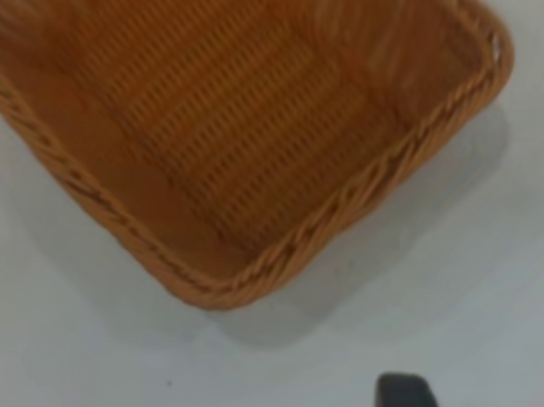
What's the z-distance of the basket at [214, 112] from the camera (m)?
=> Its depth is about 0.479 metres.
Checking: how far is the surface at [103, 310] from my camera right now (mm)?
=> The camera is 453 millimetres from the surface at [103, 310].
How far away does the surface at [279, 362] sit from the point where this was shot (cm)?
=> 42.5 centimetres from the camera.
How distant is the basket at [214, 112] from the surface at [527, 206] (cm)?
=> I get 18.8 centimetres.
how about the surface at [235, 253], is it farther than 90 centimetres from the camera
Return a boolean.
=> false
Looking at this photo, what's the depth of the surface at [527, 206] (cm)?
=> 43.6 centimetres or so.
